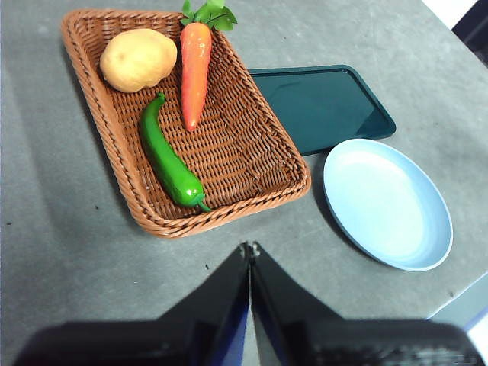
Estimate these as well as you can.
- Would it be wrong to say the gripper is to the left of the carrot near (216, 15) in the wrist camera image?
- Yes.
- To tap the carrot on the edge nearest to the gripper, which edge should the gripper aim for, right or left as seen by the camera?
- Right.
